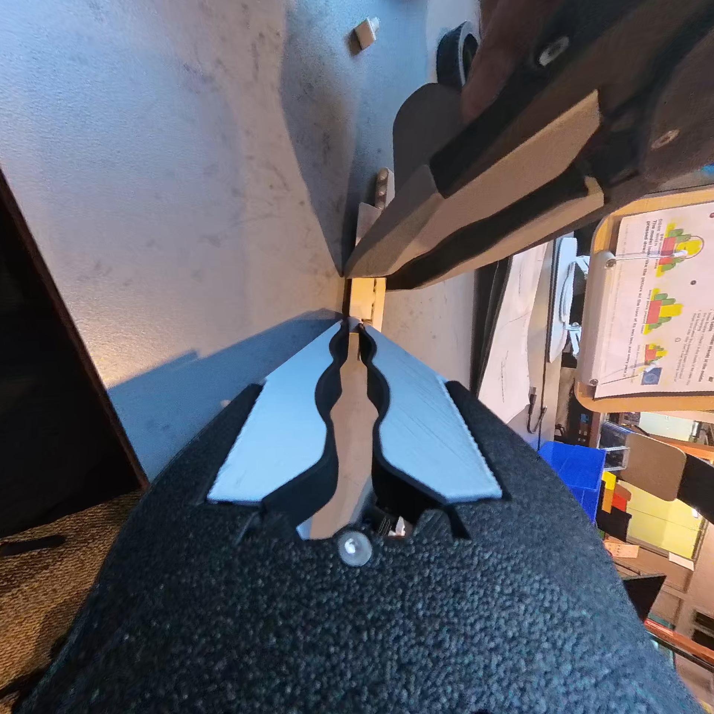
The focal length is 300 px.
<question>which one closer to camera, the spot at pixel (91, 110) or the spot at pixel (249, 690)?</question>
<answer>the spot at pixel (249, 690)</answer>
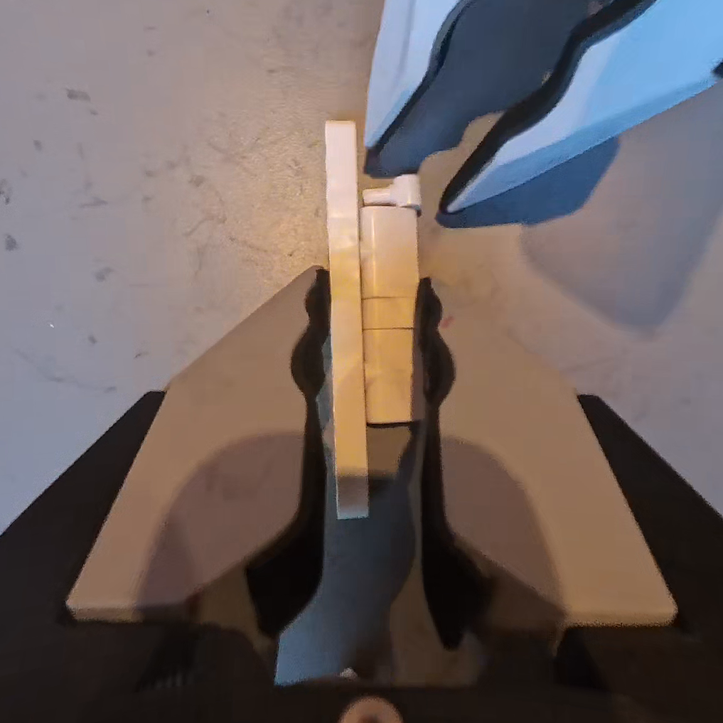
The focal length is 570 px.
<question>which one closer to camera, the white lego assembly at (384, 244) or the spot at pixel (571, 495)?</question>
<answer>the spot at pixel (571, 495)</answer>
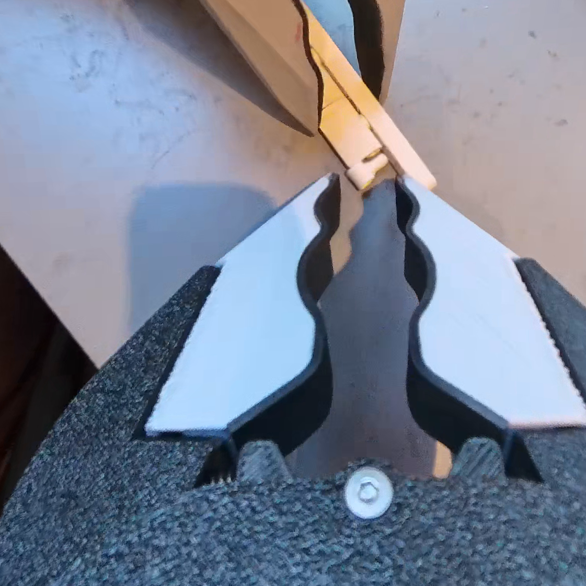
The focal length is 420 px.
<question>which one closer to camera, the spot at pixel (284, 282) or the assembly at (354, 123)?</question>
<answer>the spot at pixel (284, 282)</answer>
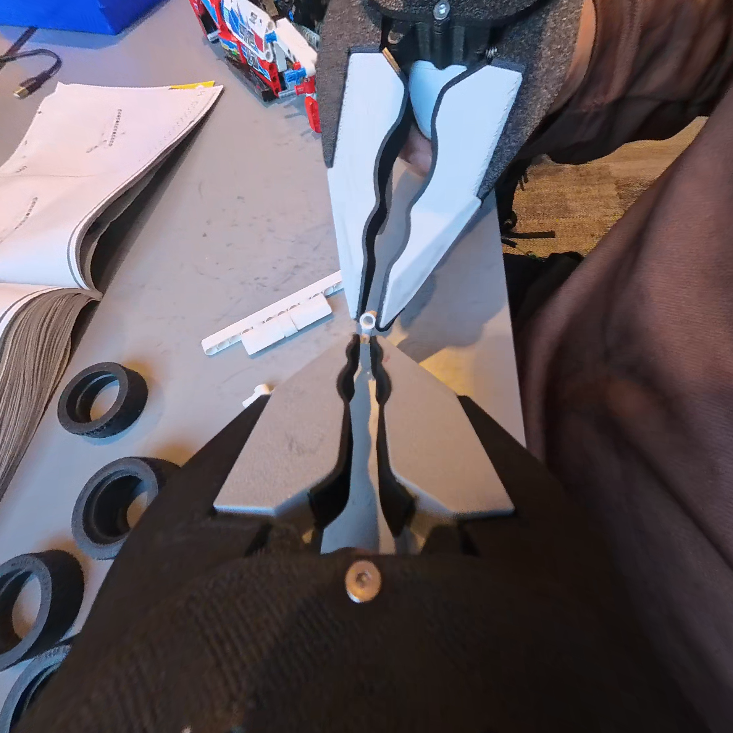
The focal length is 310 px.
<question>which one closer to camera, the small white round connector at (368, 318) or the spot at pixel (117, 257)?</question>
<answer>the small white round connector at (368, 318)</answer>
